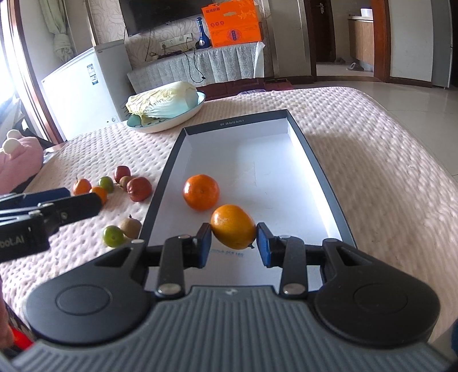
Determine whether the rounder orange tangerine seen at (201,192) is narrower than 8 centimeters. yes
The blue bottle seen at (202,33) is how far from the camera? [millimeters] The blue bottle seen at (202,33) sits 1606 millimeters from the camera.
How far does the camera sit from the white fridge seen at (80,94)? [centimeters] From the lens, the white fridge seen at (80,94) is about 147.6 centimeters away.
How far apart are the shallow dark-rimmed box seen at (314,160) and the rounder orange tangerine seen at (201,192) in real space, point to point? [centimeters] The distance from the shallow dark-rimmed box seen at (314,160) to the rounder orange tangerine seen at (201,192) is 12.3 centimeters.
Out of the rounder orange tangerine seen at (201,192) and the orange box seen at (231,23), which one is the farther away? Of the rounder orange tangerine seen at (201,192) and the orange box seen at (231,23), the one farther from the camera is the orange box.
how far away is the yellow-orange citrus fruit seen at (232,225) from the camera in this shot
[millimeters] The yellow-orange citrus fruit seen at (232,225) lies at roughly 132 millimeters from the camera.
